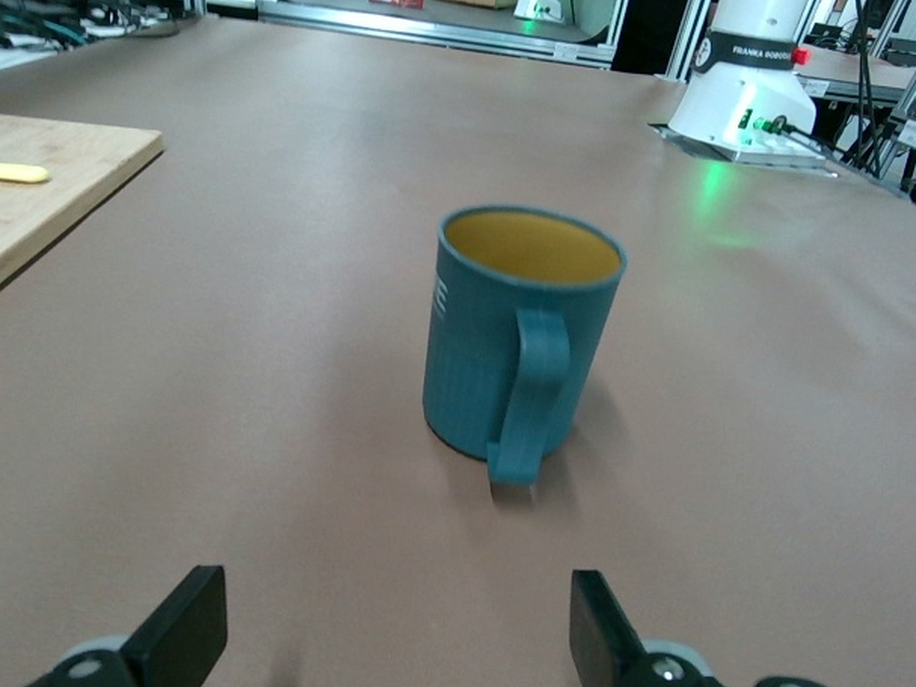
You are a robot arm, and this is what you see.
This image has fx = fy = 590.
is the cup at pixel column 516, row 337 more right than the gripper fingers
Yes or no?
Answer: Yes
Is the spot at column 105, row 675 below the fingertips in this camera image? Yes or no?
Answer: Yes
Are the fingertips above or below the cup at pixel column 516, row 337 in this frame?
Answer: Below
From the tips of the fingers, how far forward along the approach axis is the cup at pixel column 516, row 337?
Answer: About 3 inches
